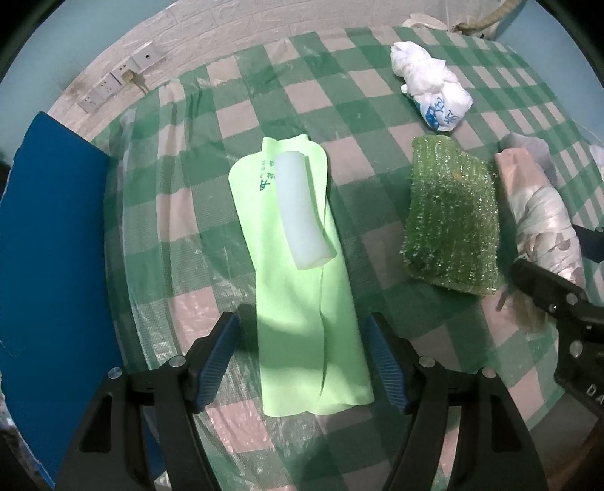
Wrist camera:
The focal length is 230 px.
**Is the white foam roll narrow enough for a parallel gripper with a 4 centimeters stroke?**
Yes.

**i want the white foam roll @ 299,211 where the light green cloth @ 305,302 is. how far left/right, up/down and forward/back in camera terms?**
0.3 centimeters right, 4.9 centimeters down, 0.6 centimeters back.

